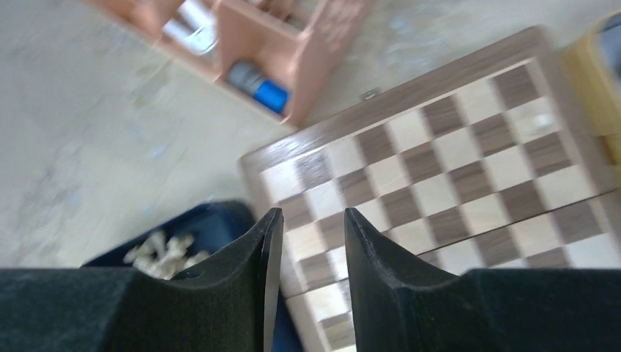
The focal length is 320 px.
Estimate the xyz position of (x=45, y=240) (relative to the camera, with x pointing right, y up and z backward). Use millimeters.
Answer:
(-350, -76, -406)

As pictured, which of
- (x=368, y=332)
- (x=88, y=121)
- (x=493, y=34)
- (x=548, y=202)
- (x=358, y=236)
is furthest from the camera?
(x=88, y=121)

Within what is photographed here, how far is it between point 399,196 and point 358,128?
0.233ft

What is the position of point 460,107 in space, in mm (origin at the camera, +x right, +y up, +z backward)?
(122, 62, -268)

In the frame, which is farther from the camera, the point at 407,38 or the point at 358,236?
the point at 407,38

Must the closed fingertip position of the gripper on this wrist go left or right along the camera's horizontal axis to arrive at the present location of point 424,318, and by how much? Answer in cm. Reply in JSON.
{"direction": "right", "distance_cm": 1.8}

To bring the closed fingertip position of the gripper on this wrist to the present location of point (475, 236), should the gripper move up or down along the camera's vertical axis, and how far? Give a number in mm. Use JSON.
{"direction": "down", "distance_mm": 31}

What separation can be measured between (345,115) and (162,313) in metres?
0.267

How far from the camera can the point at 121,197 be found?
0.378 m

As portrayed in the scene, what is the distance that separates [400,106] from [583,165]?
0.149 meters

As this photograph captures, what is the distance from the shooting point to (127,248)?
1.114 ft

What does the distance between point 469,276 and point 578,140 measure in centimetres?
28.8

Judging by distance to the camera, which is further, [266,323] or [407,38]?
[407,38]

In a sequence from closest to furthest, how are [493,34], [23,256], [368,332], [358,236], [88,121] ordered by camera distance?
1. [368,332]
2. [358,236]
3. [493,34]
4. [88,121]
5. [23,256]

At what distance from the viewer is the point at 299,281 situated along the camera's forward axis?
0.300m

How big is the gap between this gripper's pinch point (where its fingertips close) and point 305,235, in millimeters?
154

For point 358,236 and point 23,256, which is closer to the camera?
point 358,236

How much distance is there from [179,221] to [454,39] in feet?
1.043

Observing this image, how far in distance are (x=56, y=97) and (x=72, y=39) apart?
0.075m

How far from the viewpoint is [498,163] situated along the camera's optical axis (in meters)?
0.261

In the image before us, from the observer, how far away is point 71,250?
1.301 feet

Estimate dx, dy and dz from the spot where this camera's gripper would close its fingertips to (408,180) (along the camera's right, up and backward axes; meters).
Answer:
(0.082, 0.016, -0.128)

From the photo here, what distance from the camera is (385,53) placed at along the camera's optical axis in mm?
306

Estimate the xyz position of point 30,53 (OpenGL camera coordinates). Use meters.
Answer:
(-0.372, 0.165, -0.409)

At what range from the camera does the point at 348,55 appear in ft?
1.031

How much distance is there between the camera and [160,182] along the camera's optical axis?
14.36 inches

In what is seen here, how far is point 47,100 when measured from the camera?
0.403 metres
